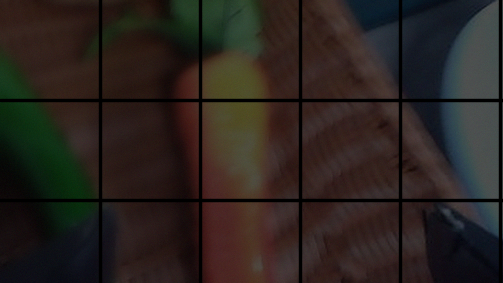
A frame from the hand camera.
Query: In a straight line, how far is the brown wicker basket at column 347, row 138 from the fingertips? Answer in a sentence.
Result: The gap from the gripper tips to the brown wicker basket at column 347, row 138 is around 16.3 centimetres.
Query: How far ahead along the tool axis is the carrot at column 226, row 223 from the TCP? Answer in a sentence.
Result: The gripper's remaining advance to be level with the carrot at column 226, row 223 is 11.5 centimetres.
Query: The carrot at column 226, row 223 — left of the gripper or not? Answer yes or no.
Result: yes
